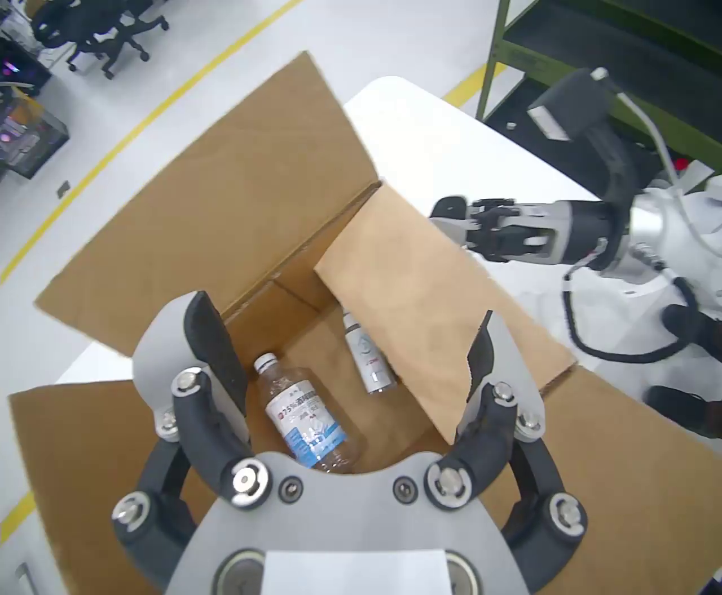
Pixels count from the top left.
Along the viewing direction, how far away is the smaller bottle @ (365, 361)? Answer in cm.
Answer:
It's 35cm away.
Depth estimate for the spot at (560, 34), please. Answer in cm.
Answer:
64cm.
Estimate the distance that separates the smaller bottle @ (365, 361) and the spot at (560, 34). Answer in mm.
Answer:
~1002mm
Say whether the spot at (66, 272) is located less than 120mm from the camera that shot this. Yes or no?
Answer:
No
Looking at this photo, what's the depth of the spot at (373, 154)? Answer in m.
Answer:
The camera is 0.48m from the spot at (373, 154).
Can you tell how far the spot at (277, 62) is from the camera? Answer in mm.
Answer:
Its depth is about 1524mm.
